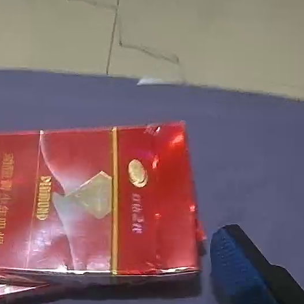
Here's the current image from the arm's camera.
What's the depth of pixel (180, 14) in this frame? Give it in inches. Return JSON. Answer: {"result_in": 43.1}
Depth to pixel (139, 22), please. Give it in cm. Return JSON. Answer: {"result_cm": 105.4}
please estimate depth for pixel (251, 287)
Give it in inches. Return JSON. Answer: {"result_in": 3.7}
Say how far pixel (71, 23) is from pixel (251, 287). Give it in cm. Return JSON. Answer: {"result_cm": 106.4}
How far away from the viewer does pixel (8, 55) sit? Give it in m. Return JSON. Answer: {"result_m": 0.925}
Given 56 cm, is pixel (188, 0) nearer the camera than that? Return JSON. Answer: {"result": false}
